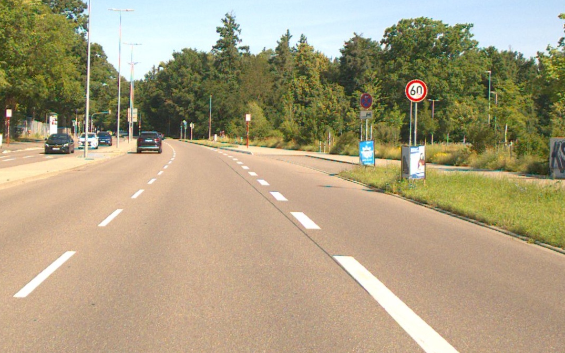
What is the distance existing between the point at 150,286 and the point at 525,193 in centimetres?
1294

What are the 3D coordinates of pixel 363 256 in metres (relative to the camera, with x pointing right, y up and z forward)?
(1.04, -0.97, 11.03)

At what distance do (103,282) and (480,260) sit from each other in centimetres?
500

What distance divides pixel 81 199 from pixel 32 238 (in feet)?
22.3

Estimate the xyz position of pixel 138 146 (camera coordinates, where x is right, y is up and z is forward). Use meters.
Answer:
(-10.41, 2.06, 60.97)

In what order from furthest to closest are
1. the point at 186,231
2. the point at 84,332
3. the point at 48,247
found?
the point at 186,231 > the point at 48,247 > the point at 84,332

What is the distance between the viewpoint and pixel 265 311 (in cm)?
744

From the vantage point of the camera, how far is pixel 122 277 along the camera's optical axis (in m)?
9.03

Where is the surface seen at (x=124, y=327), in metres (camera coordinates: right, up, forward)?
(-1.26, -1.15, 6.79)

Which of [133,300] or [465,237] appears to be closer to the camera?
[133,300]

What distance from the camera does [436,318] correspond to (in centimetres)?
748

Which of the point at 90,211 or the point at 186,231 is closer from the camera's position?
the point at 186,231

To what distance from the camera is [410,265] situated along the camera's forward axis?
1043cm

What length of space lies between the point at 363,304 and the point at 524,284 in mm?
2459

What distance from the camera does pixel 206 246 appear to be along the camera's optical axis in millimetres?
11564

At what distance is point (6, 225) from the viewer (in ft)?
44.7

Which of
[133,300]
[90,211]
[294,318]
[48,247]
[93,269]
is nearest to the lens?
[294,318]

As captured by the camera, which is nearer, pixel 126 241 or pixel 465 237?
pixel 126 241

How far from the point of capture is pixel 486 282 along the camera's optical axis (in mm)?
9439

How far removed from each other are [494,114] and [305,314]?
3653 cm

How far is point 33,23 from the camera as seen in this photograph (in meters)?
66.9

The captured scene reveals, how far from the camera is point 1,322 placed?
22.3 feet

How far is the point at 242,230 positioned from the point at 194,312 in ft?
20.0
